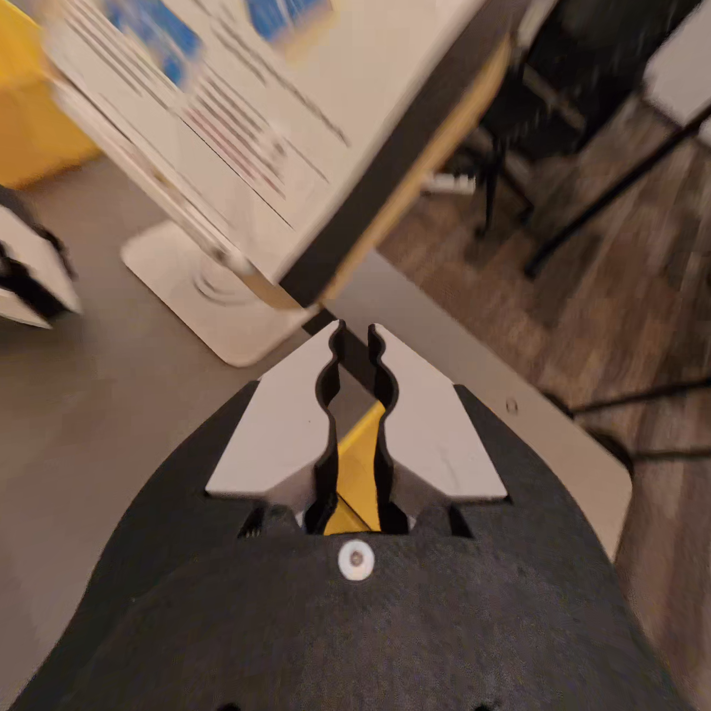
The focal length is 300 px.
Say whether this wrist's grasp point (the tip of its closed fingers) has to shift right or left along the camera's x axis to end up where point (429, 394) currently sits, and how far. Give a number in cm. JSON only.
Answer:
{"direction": "right", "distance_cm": 2.2}

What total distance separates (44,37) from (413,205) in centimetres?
153.6

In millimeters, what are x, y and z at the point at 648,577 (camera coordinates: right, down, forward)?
(1107, 838, 1127)

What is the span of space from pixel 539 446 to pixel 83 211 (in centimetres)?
70.2

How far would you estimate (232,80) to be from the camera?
0.208 m

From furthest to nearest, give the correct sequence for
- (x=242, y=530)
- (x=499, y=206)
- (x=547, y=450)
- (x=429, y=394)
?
1. (x=499, y=206)
2. (x=547, y=450)
3. (x=429, y=394)
4. (x=242, y=530)

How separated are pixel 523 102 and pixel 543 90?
18.2 centimetres

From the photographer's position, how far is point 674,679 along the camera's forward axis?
1008 millimetres

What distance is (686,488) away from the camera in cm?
132.1

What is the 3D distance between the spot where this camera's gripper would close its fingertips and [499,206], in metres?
1.997

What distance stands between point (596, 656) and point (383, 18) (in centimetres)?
27.0

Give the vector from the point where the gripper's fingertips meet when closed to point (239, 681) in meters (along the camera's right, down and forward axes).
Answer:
(-0.015, 0.056, -0.115)

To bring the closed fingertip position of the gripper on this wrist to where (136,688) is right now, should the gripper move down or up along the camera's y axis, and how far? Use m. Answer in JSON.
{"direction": "down", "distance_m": 0.056}

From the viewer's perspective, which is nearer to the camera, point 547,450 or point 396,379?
point 396,379

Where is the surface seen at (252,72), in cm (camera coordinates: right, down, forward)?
(-7.0, -19.2, 20.3)

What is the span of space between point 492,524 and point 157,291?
17.15 inches

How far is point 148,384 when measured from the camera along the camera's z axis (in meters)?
0.337

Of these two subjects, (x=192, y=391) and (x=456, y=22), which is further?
(x=192, y=391)

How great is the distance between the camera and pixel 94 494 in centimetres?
29.0

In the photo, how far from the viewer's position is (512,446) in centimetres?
7.5

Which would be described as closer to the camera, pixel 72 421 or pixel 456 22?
pixel 456 22

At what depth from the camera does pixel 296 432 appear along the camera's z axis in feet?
0.255

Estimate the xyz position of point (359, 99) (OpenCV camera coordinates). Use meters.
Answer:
(0.002, -0.159, 0.185)

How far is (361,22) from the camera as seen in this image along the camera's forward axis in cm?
17.6

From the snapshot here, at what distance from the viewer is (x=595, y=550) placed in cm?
5.5

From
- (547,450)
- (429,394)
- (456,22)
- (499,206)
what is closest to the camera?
(429,394)

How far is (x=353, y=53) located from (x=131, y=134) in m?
0.185
